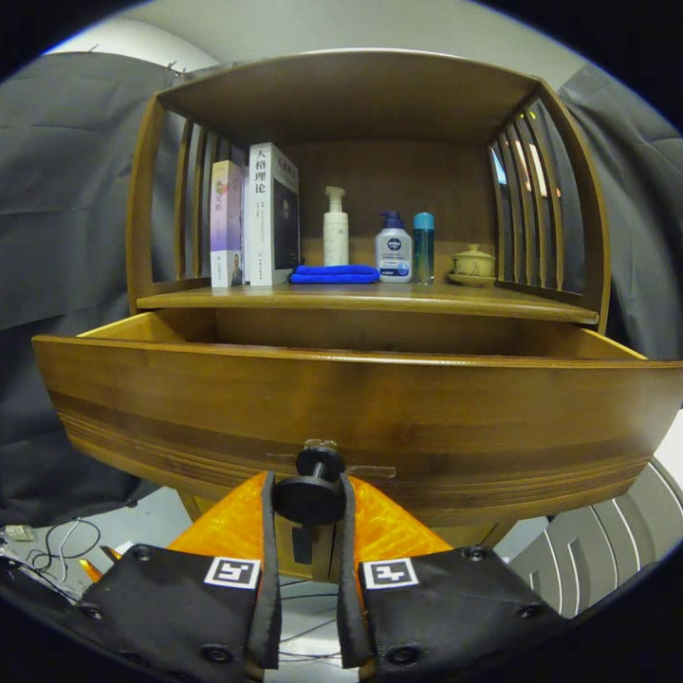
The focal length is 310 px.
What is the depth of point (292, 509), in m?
0.131
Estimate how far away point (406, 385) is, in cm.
14.7
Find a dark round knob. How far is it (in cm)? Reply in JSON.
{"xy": [312, 493], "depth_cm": 12.8}
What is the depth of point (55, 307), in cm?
64.8
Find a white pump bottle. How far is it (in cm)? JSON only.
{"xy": [335, 228], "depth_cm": 48.7}
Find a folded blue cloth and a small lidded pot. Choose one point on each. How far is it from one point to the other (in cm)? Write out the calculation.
Folded blue cloth: at (334, 274), depth ≈ 46.1 cm
Small lidded pot: at (472, 264), depth ≈ 45.1 cm
Gap in the image plane ≈ 23.5 cm
Depth gap = 46.1 - 45.1 = 1.0 cm
Distance = √(gap in the image plane² + depth gap²) = √(23.5² + 1.0²) = 23.5 cm
